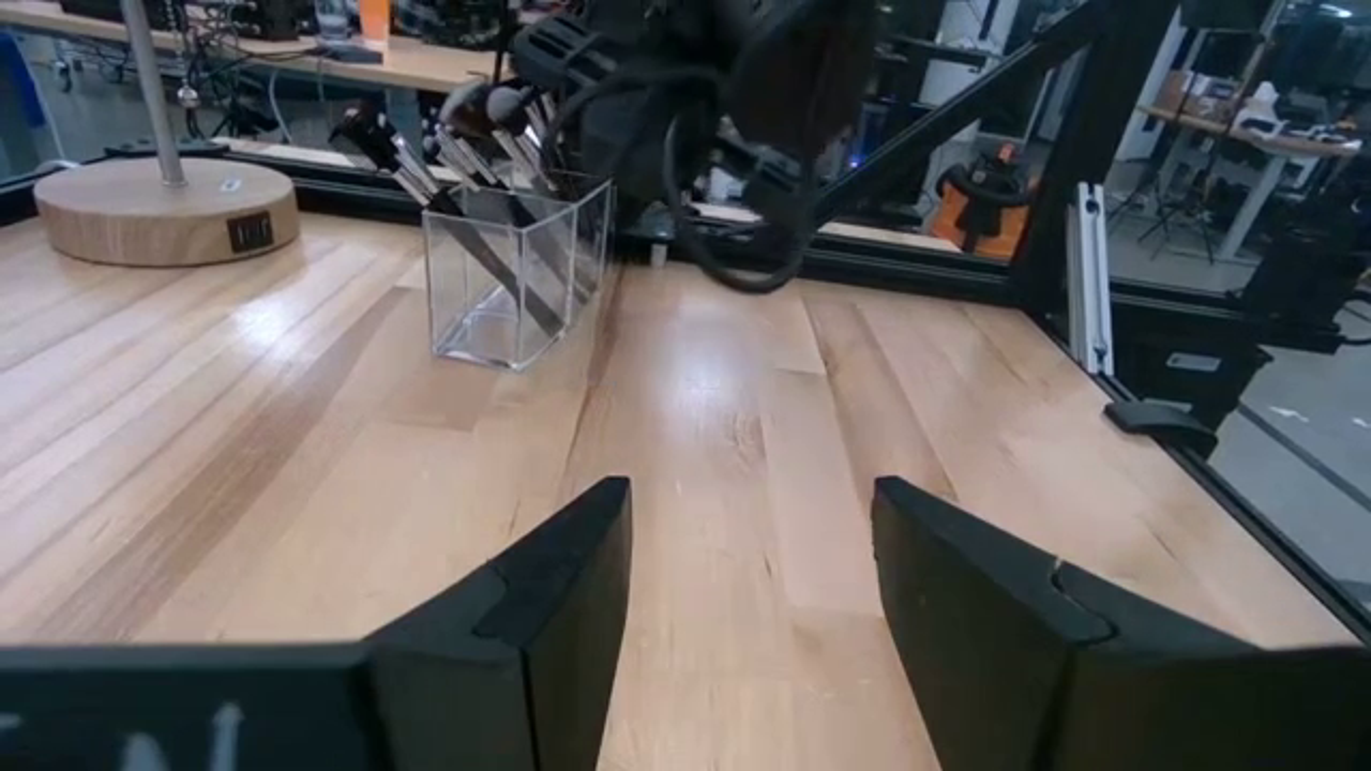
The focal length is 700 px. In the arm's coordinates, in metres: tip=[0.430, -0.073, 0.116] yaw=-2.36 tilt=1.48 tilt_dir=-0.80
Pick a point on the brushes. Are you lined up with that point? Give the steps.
Brushes: at (521, 157)
Where the gripper would land if lowered straight down: below the image
Error right in the image ≈ -0.107 m
Error up in the image ≈ 0.309 m
Image right, in the arm's axes = (cos(yaw), sin(yaw)) = (cos(-2.36), sin(-2.36)) = (-0.710, -0.704)
Image up, in the arm's axes = (-sin(yaw), cos(yaw)) = (0.704, -0.710)
Move = error right · image right + error up · image up = -0.107 · (-0.710, -0.704) + 0.309 · (0.704, -0.710) = (0.294, -0.144) m
Goal = tip + move = (0.430, -0.073) + (0.294, -0.144) = (0.724, -0.217) m
Length of the move = √(0.294² + (-0.144)²) = 0.327 m
Lined up (within 0.02 m)? 0.327 ≥ 0.02, so no
